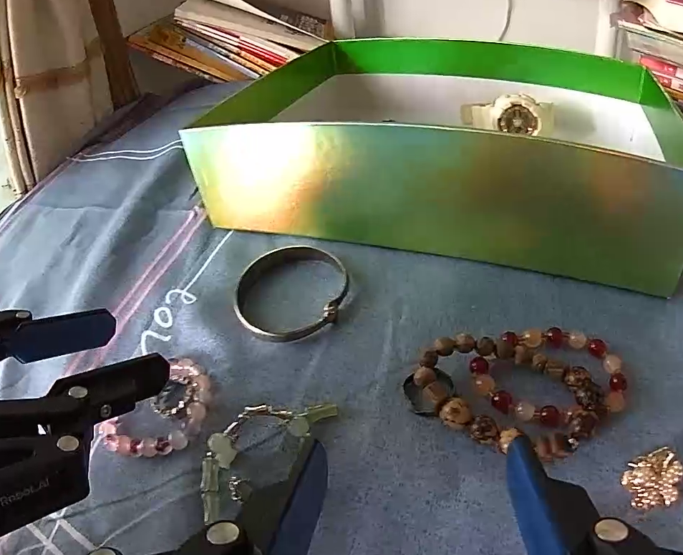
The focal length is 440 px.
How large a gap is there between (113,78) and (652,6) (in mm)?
662

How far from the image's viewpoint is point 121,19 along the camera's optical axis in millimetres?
529

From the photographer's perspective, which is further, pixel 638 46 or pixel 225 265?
pixel 638 46

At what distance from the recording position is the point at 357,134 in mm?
196

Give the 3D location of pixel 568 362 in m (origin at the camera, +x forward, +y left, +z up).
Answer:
(0.164, -0.095, -0.034)

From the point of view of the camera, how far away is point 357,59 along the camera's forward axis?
37.0 cm

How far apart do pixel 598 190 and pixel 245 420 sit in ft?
0.58

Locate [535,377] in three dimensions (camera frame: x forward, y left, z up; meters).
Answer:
(0.163, -0.079, -0.040)

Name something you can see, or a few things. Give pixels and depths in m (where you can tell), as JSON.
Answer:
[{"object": "silver bangle", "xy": [294, 296]}, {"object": "cream watch", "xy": [516, 117], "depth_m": 0.293}, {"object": "green box", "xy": [448, 207], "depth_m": 0.202}, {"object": "gold brooch", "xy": [654, 477], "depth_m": 0.109}, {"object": "green jade bracelet", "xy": [255, 443]}]

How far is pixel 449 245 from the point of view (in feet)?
0.72

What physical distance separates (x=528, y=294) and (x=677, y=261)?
7.7 cm

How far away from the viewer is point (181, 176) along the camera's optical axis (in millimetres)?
368

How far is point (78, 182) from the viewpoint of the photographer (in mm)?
440

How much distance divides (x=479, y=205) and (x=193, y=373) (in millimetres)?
153

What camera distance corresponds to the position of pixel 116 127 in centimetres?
55.6

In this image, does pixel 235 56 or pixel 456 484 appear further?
pixel 235 56

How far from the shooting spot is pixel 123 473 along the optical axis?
16.3cm

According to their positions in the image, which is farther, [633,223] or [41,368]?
[41,368]
